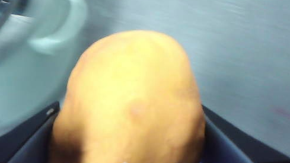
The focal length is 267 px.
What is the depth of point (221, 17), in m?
0.396
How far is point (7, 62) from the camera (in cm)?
25.6
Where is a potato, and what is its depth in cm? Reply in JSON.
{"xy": [130, 117], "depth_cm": 8.1}
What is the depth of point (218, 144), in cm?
9.9
